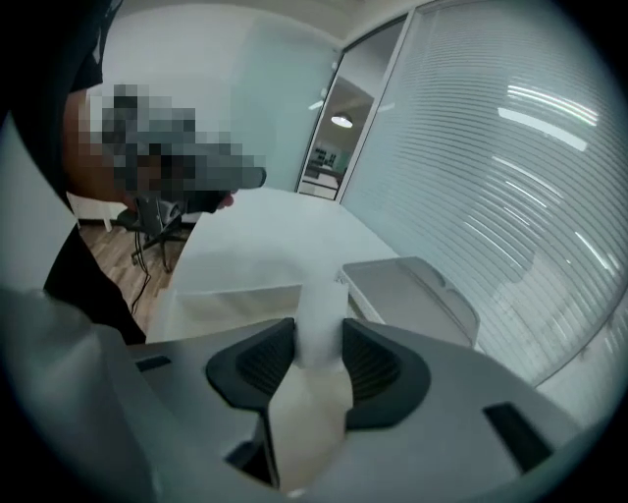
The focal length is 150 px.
Input: Order the point at (226, 236) and the point at (407, 137) by distance to the camera: which is closest?
Output: point at (226, 236)
Input: How far is the point at (200, 239) from where the picture was taken in cm? Digits only.
Output: 24.4
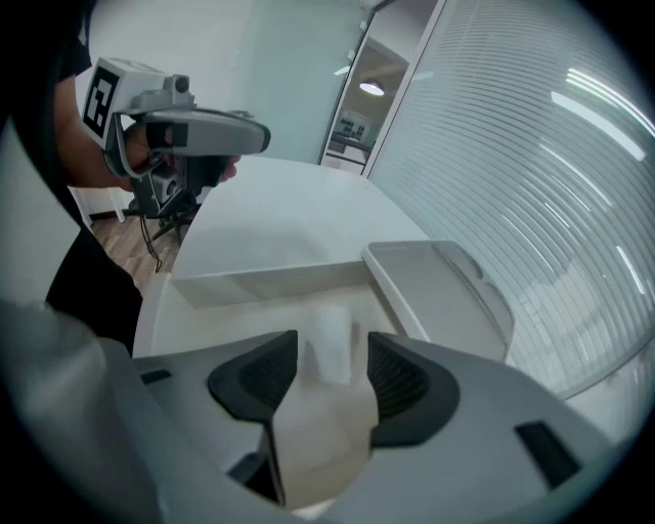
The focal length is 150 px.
Input: Order the point at (310, 134) and the point at (210, 247) by distance to the camera: which is closest?
Output: point at (210, 247)
Input: How far is the point at (224, 218) from where the picture was taken in cm? Digits only.
Output: 24.5
